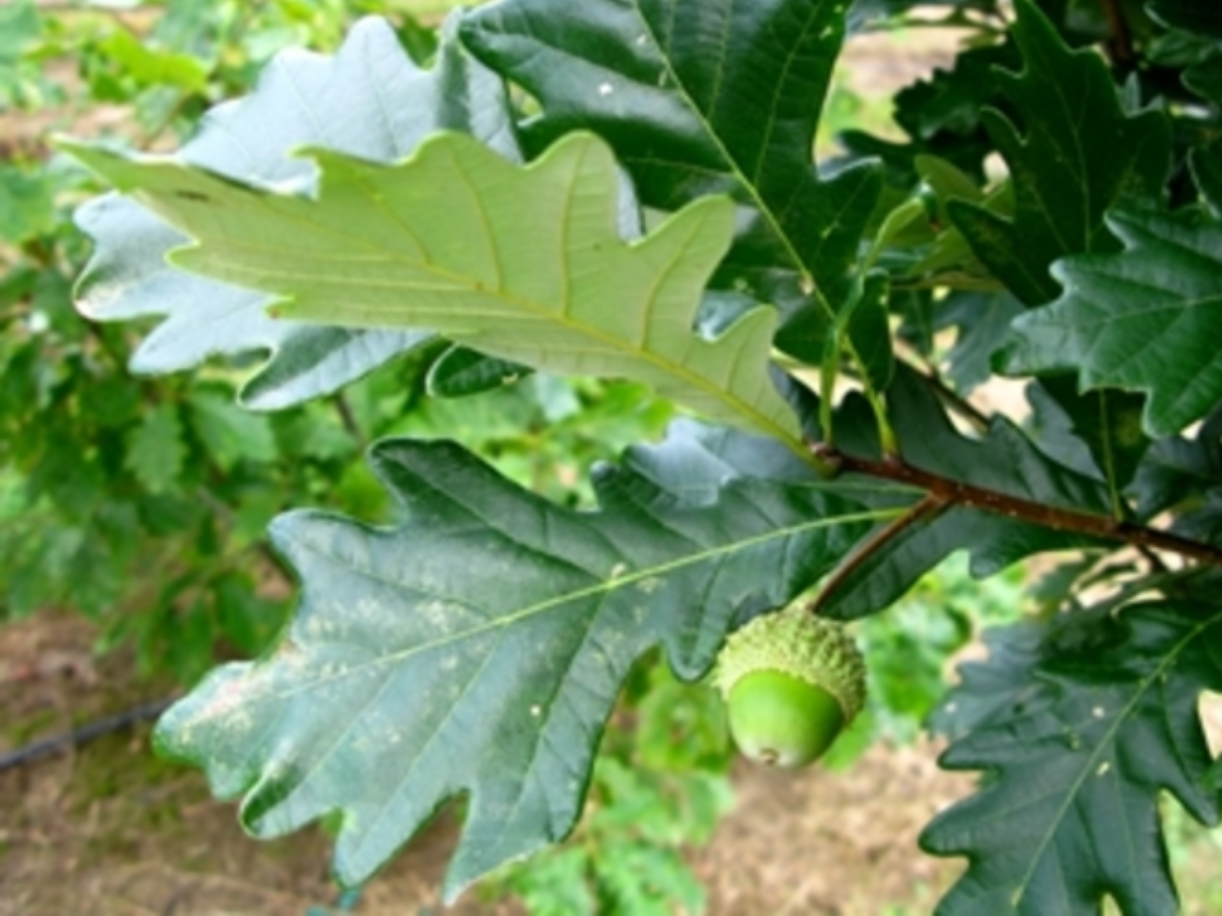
Measured end to end, the acorn cap near (796, 656) is approximately 2.4 cm.
The true width of the dark green oak leaf near (481, 646) is 6.7 cm.
The physical width of the green acorn near (790, 685) comes out to 2.5 cm.
The distance of the acorn cap near (796, 656) from the dark green oak leaf near (481, 646) is about 5.4 cm.
